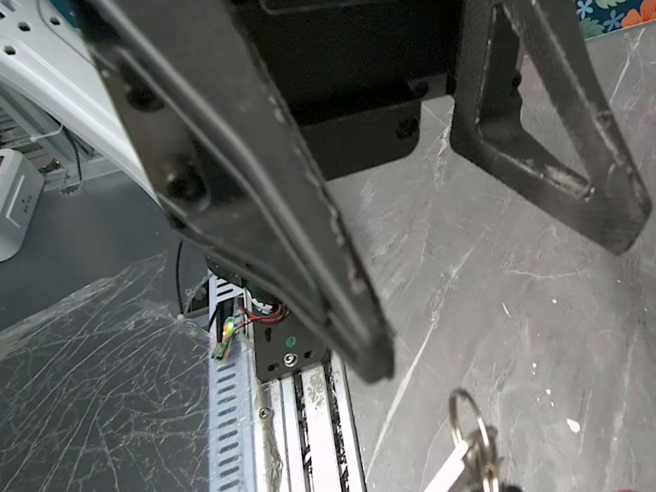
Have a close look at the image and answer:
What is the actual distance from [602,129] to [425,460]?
0.39 metres

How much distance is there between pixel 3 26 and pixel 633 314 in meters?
0.53

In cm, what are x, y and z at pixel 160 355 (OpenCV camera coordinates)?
(-15.5, 10.4, 56.8)

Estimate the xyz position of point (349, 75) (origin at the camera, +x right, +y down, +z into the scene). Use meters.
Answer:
(0.007, -0.043, 0.132)

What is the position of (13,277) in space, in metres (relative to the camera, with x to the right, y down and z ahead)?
(-0.332, 0.033, 0.695)

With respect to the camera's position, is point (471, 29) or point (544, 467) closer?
point (471, 29)

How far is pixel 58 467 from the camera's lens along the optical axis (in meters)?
0.54

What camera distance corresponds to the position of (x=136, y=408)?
0.54m

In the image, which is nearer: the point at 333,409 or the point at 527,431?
the point at 527,431

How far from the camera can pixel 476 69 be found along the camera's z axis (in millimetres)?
120

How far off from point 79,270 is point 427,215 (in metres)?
0.40

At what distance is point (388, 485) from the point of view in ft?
1.38

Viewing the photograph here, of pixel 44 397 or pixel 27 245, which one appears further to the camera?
pixel 27 245

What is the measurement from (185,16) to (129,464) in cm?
50.0

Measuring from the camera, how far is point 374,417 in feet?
1.50

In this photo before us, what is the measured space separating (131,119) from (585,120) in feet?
0.31

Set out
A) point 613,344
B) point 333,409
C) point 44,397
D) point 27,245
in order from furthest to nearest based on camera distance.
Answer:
point 27,245 > point 44,397 > point 333,409 > point 613,344

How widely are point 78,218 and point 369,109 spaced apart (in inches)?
25.95

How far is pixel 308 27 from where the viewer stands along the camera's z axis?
12.0cm

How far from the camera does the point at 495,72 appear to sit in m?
0.12

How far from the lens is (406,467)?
1.386 ft

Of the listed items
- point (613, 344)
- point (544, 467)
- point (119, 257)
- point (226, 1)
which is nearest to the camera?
point (226, 1)

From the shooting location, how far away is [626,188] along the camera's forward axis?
80 millimetres
